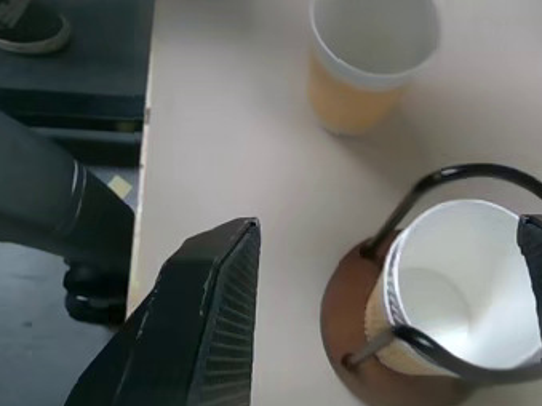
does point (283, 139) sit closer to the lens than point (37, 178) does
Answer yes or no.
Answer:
yes
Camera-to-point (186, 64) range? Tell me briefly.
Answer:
Point (186, 64) lies at roughly 15.8 in from the camera.
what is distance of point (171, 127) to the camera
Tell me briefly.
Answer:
The z-distance from the camera to point (171, 127) is 15.3 in.
